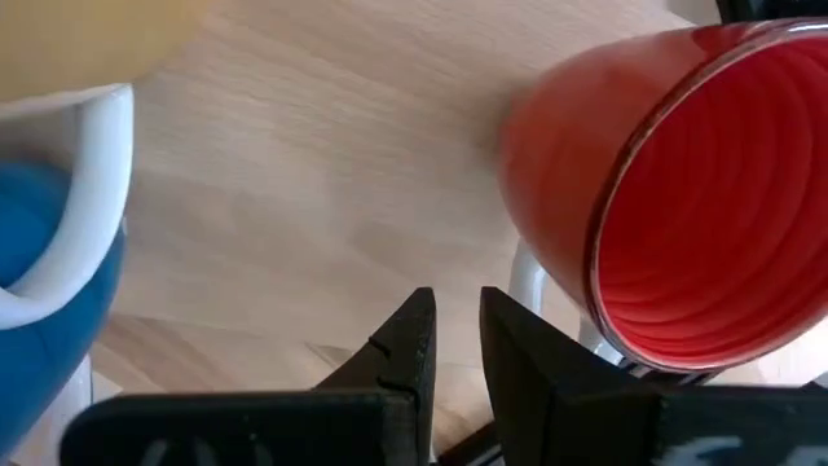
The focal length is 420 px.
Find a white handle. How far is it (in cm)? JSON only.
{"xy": [49, 284], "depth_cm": 12.2}
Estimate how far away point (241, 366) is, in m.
0.263
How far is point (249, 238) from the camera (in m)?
0.186
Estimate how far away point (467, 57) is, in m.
0.173
